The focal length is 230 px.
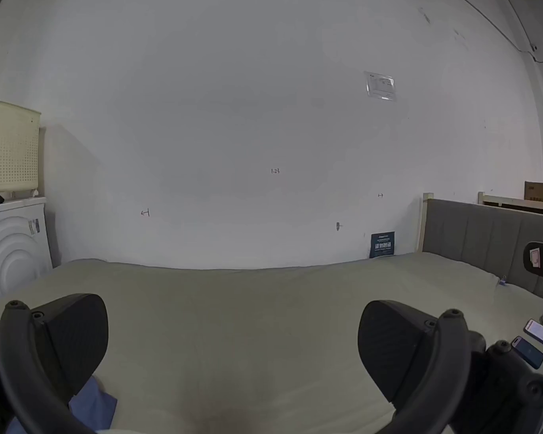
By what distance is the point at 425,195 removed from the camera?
1.19 metres

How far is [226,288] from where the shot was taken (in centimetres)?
84.6

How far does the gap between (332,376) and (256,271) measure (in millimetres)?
668

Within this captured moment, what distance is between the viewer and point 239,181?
1.03m

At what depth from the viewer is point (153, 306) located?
653mm

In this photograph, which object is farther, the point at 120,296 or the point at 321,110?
the point at 321,110

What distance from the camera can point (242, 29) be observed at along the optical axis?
0.89m

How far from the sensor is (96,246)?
94.7 centimetres

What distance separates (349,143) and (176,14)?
1186 mm

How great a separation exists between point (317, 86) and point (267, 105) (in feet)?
0.97

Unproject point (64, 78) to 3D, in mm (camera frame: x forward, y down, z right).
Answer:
(722, -786, -1164)

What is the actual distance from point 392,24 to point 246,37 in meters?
1.08

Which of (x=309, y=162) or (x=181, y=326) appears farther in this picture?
(x=309, y=162)

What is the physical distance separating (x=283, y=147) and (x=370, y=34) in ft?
3.25

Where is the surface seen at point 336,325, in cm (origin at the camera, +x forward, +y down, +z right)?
(61.1, 32.0, 19.9)

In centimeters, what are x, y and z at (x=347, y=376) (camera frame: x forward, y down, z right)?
(40.8, 35.5, 18.1)

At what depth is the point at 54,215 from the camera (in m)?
0.87

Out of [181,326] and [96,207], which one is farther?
[96,207]

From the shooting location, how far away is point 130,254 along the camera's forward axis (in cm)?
98.8

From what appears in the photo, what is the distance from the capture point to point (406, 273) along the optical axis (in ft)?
3.02

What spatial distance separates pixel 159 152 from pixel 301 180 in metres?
0.70
